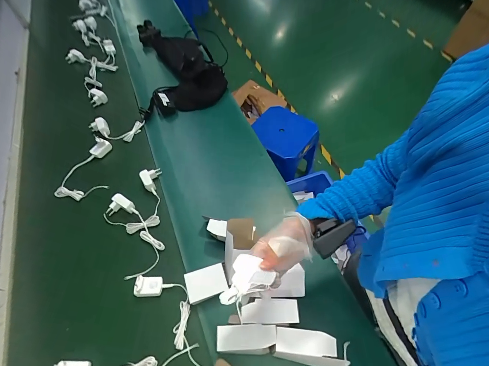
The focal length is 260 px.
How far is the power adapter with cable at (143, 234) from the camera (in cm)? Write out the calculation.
Edges: (117, 193), (128, 279)
True span ≈ 22.8 cm
Span in the image = √((128 - 117)² + (279 - 193)²) = 87 px
Depth = focal length · true span / span in the image = 260 · 22.8 / 87 = 68.1 cm
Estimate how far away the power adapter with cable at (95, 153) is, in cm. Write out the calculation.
Edges: (103, 138), (58, 197)
True span ≈ 22.4 cm
Span in the image = √((103 - 58)² + (197 - 138)²) = 74 px
Depth = focal length · true span / span in the image = 260 · 22.4 / 74 = 78.7 cm
